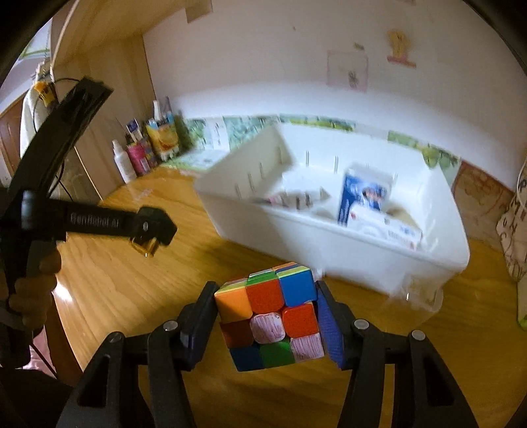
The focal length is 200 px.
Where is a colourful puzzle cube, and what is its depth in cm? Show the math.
Pixel: (297, 284)
Edges: (281, 289), (313, 279)
Size in the image = sqrt((313 - 281)^2 + (289 - 279)^2) = 34 px
Actual size: about 1.7 cm
Distance = focal length * actual size / size in the image = 200 * 1.7 / 34 = 10.0 cm
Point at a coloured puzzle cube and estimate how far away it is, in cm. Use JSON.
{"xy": [269, 326], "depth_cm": 9.5}
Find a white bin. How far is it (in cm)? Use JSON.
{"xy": [312, 239], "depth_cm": 17.0}
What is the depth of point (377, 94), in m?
0.237
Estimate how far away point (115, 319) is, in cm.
19.8
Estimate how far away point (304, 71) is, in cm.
26.9
